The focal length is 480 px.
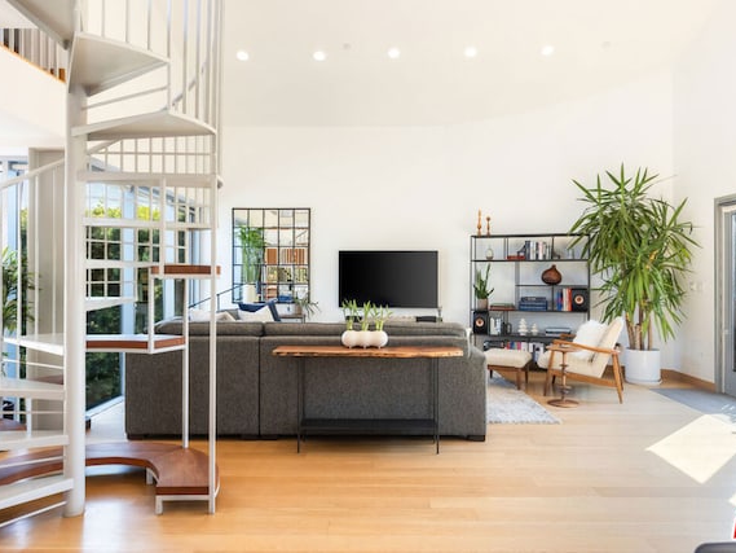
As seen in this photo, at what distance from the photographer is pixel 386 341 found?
11.1 feet

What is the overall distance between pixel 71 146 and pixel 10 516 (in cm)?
190

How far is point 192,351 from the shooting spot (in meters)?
3.58

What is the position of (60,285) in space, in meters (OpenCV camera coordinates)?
(-2.38, 0.07, 3.82)

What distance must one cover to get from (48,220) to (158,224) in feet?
6.38

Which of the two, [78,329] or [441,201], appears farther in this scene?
[441,201]

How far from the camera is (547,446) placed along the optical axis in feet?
11.2

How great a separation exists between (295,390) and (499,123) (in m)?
4.81

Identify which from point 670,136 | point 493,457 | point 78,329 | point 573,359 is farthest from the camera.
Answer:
point 670,136

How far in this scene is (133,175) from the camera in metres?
2.56

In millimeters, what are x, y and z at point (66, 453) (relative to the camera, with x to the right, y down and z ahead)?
(-1534, 903, 2511)

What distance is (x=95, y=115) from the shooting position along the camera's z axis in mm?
4123

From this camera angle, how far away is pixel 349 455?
3.26m

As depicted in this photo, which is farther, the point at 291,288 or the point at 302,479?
the point at 291,288

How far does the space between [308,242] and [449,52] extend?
3056mm

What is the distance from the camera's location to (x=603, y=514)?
2404 mm

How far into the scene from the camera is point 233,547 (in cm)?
216

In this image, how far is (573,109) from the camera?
6.31 meters

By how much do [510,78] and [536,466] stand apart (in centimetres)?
475

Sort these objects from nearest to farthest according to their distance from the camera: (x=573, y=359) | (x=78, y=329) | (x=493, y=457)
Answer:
(x=78, y=329)
(x=493, y=457)
(x=573, y=359)

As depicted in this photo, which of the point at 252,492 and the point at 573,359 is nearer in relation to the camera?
the point at 252,492

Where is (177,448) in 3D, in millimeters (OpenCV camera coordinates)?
(-1176, 1066, 3035)

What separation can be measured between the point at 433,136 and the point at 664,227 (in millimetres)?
3134
